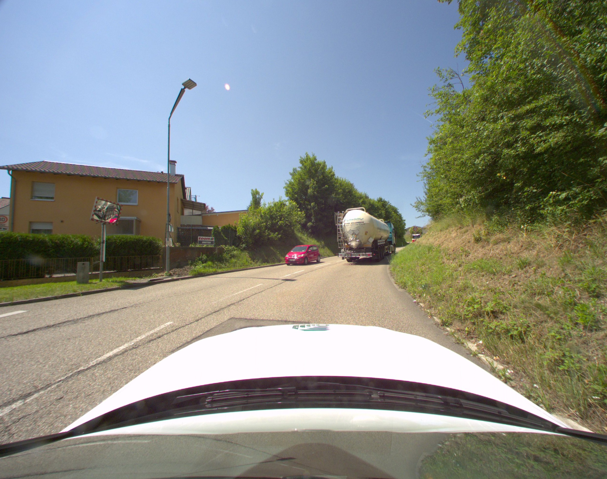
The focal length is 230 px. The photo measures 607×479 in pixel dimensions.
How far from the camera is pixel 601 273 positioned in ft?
8.87

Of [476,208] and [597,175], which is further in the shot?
[476,208]

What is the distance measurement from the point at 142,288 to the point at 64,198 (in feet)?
45.0

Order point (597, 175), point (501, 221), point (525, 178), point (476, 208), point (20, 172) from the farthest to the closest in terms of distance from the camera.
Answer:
point (20, 172)
point (476, 208)
point (501, 221)
point (525, 178)
point (597, 175)

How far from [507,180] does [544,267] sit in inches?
130

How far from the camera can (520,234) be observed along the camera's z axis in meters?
4.87

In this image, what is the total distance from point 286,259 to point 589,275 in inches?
728

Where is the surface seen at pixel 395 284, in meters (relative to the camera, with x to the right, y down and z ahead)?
(3.13, 1.63, 8.06)

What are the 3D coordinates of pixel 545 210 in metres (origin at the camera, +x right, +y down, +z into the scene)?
(4.09, -0.47, 3.91)

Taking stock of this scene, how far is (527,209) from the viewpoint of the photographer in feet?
17.1

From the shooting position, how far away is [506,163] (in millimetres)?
5139

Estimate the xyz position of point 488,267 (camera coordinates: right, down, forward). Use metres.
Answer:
(3.68, 0.59, 4.64)

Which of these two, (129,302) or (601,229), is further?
(129,302)

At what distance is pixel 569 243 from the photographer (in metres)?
3.58

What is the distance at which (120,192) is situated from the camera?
17.5 meters

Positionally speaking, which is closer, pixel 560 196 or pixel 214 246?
pixel 560 196

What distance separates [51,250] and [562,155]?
16.8 m

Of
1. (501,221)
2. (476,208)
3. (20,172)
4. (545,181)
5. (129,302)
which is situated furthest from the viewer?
(20,172)

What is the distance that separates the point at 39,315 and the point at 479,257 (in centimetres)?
1065

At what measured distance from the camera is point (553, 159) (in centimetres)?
450

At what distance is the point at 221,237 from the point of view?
639 inches

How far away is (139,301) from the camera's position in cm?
667

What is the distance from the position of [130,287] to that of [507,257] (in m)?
11.2
